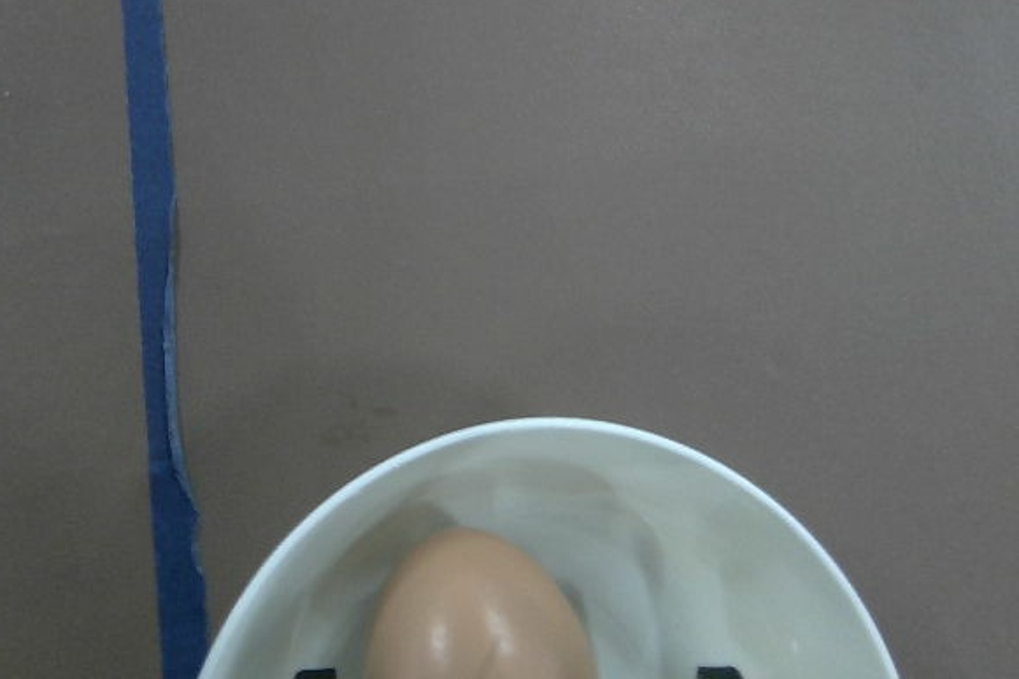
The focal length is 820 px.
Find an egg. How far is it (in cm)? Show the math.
Location: (476, 616)
Opposite edges: (379, 602), (572, 602)
Apparent size = 572 - 379 = 193 px
True size ≈ 3.8 cm
Distance from the camera = focal length × true size / apparent size = 820 × 3.8 / 193 = 16.1 cm
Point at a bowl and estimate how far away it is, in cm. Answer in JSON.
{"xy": [739, 539], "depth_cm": 16.5}
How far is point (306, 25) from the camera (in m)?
0.21
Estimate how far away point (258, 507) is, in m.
0.18
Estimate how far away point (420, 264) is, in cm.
19.8
